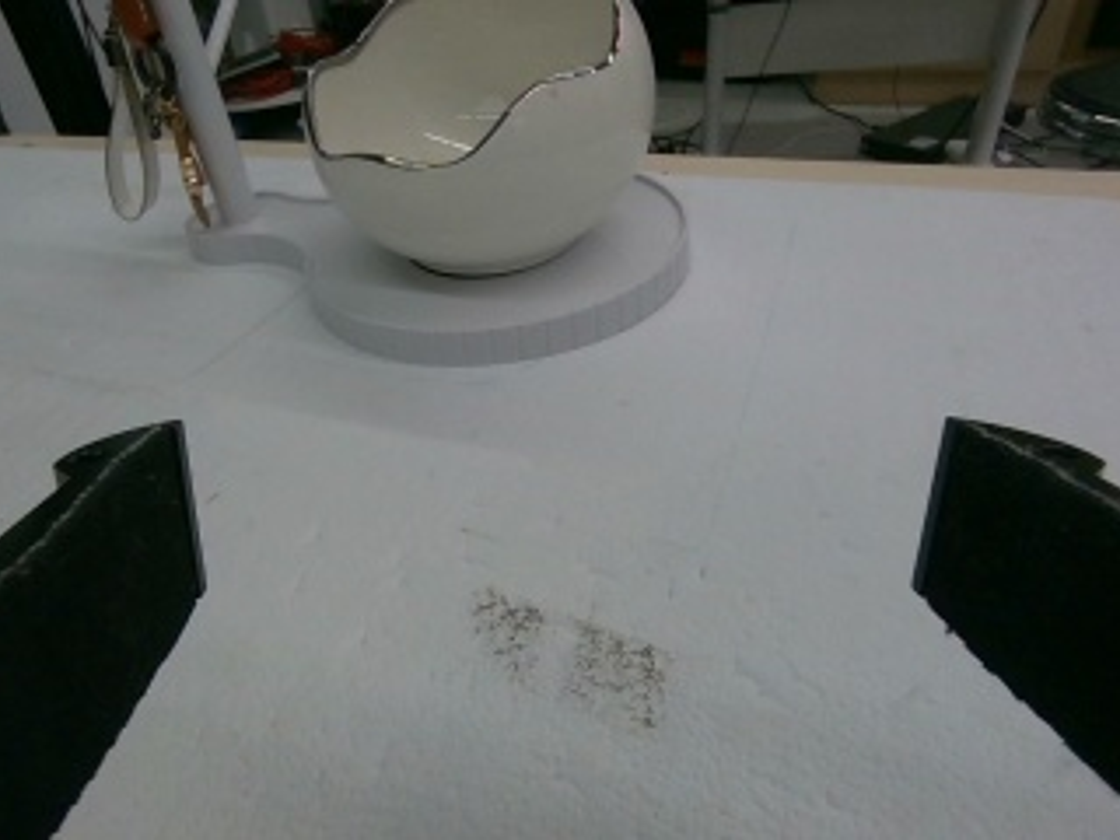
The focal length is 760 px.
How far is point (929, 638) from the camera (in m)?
0.171
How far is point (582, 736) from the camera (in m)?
0.164
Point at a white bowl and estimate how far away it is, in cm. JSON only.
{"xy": [442, 75], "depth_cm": 33.5}
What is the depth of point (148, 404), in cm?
28.9
